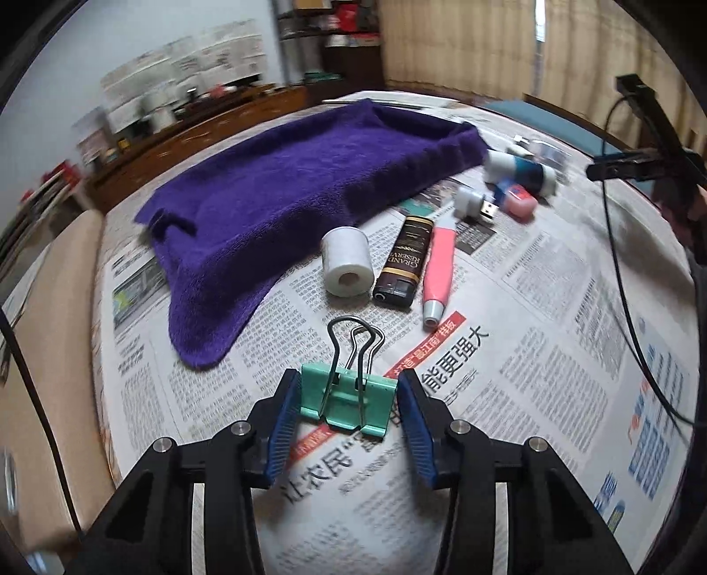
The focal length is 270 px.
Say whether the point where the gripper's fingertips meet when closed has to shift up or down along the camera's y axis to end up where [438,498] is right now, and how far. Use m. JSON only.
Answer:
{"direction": "down", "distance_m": 0.050}

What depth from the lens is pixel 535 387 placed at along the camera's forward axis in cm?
11.7

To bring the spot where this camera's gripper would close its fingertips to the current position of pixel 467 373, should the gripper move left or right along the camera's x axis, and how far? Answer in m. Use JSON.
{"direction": "right", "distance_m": 0.061}

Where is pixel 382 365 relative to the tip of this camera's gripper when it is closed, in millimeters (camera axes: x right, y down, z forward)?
(17, -5, 6)

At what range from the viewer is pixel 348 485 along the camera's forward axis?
103mm

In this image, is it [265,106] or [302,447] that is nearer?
[302,447]

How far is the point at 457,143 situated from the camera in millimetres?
232

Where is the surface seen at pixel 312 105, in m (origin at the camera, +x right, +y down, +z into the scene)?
(-0.327, -1.784, 1.897)

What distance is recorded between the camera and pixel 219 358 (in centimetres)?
14.6

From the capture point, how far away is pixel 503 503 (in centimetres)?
8.5

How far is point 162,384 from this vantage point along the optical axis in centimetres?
13.9

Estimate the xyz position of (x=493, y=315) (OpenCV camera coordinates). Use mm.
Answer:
(86, 5, 146)

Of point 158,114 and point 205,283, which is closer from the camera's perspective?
point 205,283

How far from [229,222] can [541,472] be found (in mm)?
265

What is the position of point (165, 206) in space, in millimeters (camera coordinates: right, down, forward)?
(-204, -112, 235)

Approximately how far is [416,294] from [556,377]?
10.0cm

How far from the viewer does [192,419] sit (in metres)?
0.12

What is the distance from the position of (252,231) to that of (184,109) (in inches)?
81.19

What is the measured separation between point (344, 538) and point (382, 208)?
0.23 meters

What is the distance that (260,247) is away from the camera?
16.4cm

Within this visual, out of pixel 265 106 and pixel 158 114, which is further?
pixel 265 106

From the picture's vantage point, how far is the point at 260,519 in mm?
93

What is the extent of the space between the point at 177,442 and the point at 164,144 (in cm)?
207.6

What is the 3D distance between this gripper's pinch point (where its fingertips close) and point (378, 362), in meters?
0.02

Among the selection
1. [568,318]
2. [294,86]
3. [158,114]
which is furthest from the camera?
[294,86]

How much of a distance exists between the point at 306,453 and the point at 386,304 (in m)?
0.09

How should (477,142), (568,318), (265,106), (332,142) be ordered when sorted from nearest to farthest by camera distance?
(568,318)
(477,142)
(332,142)
(265,106)
